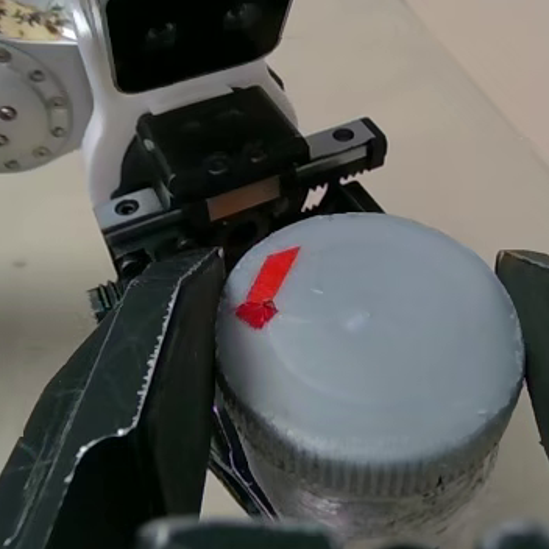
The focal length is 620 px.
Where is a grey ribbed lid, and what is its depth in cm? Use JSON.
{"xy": [361, 353], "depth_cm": 8.6}
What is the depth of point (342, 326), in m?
0.089
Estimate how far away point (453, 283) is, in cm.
9.7
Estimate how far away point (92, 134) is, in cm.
16.6
